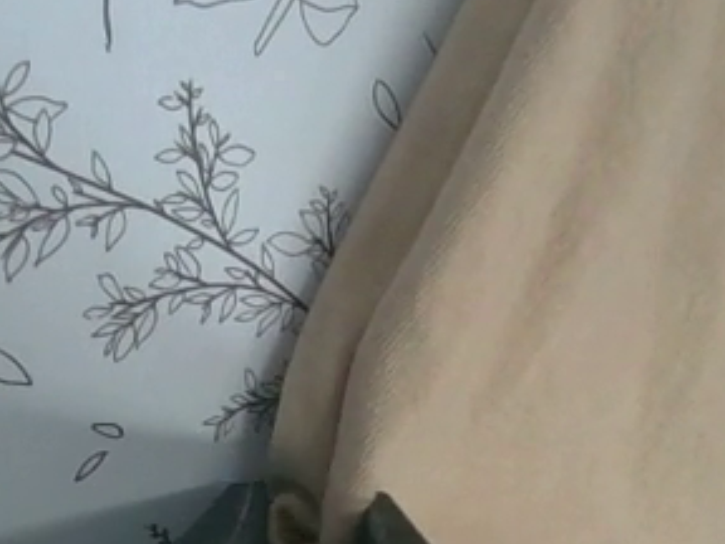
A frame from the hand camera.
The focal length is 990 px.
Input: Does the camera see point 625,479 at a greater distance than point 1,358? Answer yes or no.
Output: yes
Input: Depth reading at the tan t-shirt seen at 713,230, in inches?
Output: 7.4
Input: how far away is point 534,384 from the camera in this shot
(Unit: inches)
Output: 6.6
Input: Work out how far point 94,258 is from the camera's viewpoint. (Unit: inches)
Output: 4.7
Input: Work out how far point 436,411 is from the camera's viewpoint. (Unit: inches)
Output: 5.9
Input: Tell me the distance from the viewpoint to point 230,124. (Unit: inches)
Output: 5.0
